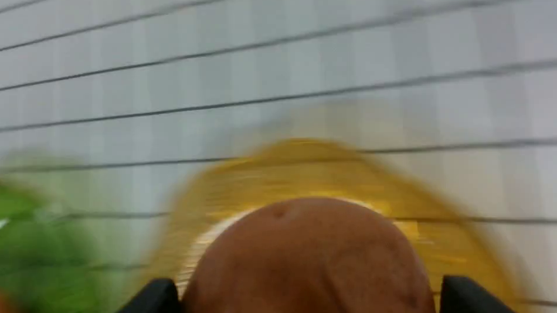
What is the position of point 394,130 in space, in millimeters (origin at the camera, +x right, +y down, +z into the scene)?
(67, -15, 305)

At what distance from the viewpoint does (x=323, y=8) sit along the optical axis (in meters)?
0.340

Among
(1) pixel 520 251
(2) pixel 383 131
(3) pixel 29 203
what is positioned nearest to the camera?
(1) pixel 520 251

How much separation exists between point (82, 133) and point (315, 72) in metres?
0.210

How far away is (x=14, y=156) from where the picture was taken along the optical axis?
47.5 centimetres

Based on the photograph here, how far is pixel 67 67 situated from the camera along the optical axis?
1.499ft

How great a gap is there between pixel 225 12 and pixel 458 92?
175mm

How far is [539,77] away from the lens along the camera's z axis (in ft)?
0.891

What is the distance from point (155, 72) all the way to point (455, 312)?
0.342 m

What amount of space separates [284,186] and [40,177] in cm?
24.9

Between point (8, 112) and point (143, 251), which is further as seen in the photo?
point (8, 112)

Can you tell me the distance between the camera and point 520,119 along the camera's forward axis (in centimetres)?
27.3

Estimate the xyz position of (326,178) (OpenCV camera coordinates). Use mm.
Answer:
(27, 13, 304)

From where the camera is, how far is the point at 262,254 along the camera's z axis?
0.323 ft

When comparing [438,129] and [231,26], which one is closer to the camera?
[438,129]

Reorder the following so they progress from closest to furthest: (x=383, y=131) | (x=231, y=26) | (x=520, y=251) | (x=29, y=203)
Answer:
(x=520, y=251) → (x=383, y=131) → (x=231, y=26) → (x=29, y=203)

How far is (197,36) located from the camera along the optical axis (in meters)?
0.390

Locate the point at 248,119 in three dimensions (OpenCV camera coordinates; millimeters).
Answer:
(-20, -25, 357)

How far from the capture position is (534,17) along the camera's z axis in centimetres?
27.7

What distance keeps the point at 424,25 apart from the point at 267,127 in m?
0.115

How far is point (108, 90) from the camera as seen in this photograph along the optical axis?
42.9 cm

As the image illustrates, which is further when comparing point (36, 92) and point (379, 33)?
point (36, 92)

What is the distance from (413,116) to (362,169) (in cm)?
4.2
